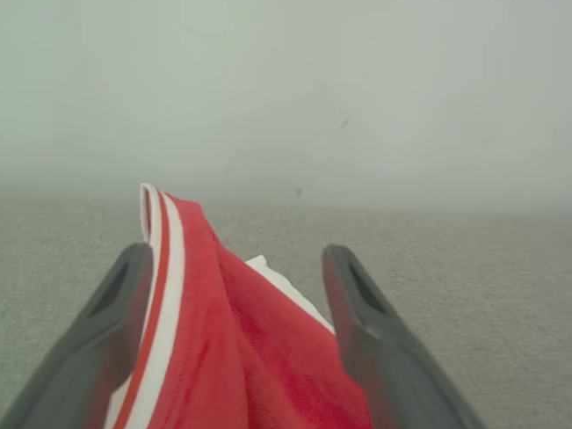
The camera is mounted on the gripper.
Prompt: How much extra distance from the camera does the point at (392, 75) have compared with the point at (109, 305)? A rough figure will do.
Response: 15 in

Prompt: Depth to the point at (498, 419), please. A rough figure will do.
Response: 9 in

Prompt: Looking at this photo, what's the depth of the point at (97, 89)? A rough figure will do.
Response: 16 in

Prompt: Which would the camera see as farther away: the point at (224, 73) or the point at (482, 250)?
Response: the point at (224, 73)

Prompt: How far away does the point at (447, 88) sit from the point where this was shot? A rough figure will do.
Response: 19 in

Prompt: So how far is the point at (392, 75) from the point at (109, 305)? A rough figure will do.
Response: 17 in

